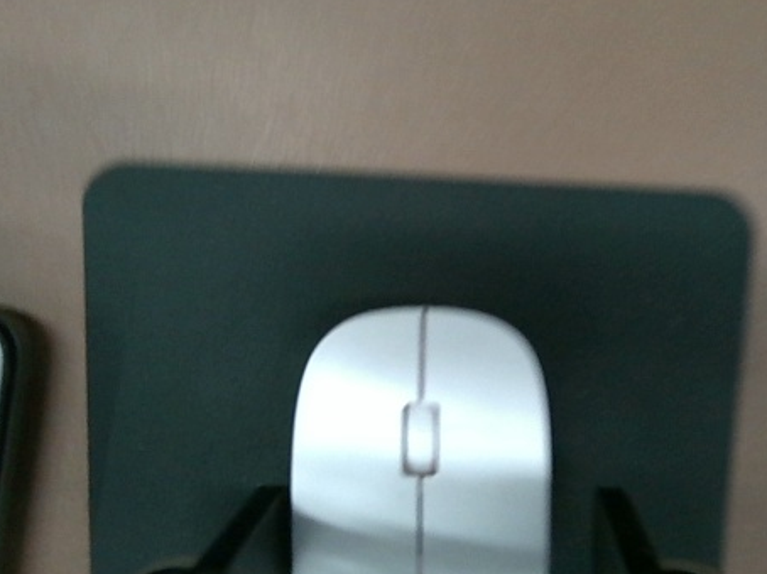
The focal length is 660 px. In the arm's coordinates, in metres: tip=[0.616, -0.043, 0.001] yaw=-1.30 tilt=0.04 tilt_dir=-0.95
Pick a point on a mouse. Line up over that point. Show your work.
Mouse: pixel (421, 468)
Where the gripper would land: (440, 536)
Error right in the image ≈ -0.004 m
Error up in the image ≈ 0.023 m
Image right, in the arm's axes = (cos(yaw), sin(yaw)) = (cos(-1.30), sin(-1.30)) = (0.267, -0.964)
Image up, in the arm's axes = (-sin(yaw), cos(yaw)) = (0.964, 0.267)
Move = error right × image right + error up × image up = -0.004 × (0.267, -0.964) + 0.023 × (0.964, 0.267) = (0.021, 0.010) m
Target = tip + move = (0.616, -0.043) + (0.021, 0.010) = (0.637, -0.033) m
Distance to move = √(0.021² + 0.010²) = 0.023 m
Lined up before moving (within 0.02 m)? 0.023 ≥ 0.02, so no
